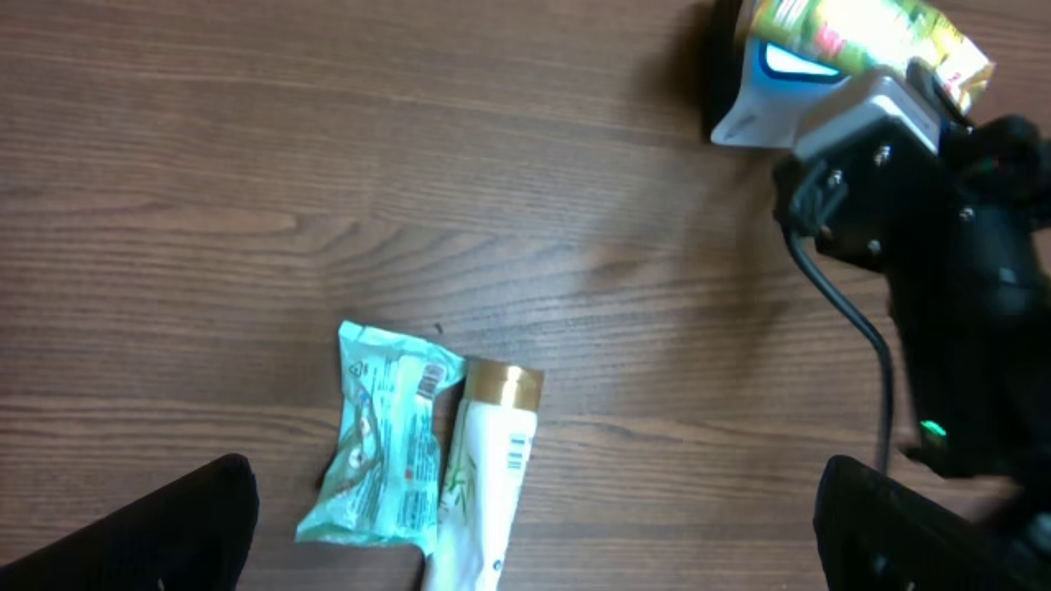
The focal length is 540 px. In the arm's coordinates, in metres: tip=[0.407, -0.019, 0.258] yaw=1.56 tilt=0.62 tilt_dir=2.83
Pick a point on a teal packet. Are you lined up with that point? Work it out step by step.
Teal packet: pixel (373, 509)
Spot straight below the gripper: (443, 401)
Error right in the picture: about -0.039 m
Error up in the picture: about -0.059 m
Picture right, in the arm's axes = (cos(yaw), sin(yaw)) = (cos(1.56), sin(1.56)) = (0.011, 1.000)
Picture up, in the arm's axes = (-sin(yaw), cos(yaw)) = (-1.000, 0.011)
Move = error right * picture right + error up * picture up = -0.039 * (0.011, 1.000) + (-0.059) * (-1.000, 0.011) = (0.059, -0.040) m
Target = tip + move = (0.407, -0.019) + (0.059, -0.040) = (0.466, -0.059) m
Length of the move = sqrt(0.059^2 + (-0.040)^2) = 0.071 m
Lined up (within 0.02 m)? 0.071 >= 0.02, so no
